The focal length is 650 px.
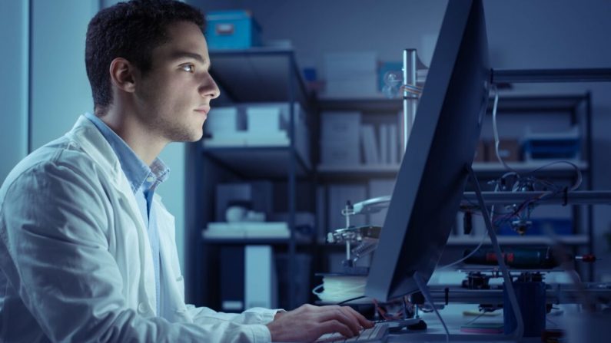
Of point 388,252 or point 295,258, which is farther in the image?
point 295,258

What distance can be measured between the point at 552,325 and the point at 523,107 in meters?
2.96

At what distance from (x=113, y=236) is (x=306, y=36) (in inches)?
129

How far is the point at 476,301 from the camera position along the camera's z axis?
1.21m

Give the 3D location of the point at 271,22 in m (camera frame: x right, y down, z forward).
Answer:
(-0.22, -0.96, 4.21)

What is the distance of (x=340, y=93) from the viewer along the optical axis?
3795mm

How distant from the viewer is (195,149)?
117 inches

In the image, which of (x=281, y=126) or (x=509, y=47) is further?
(x=509, y=47)

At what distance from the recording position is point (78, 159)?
1064 millimetres

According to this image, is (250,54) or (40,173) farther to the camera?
(250,54)

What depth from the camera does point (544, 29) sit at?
159 inches

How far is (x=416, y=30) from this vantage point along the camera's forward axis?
4.13 meters

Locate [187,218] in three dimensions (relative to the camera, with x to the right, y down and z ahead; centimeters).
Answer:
(-51, 21, 286)

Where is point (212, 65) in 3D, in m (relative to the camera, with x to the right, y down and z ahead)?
(-0.43, -0.49, 3.03)

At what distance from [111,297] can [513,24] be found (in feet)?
12.0

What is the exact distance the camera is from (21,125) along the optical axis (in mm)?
2232

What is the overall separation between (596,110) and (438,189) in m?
3.56

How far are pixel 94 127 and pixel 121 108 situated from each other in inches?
6.6

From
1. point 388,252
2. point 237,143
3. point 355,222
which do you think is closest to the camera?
point 388,252

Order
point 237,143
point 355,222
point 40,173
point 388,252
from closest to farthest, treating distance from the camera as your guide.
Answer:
point 388,252, point 40,173, point 237,143, point 355,222

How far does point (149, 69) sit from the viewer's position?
1.37 m

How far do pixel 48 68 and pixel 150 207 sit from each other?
1.20 metres

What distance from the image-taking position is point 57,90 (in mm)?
2404
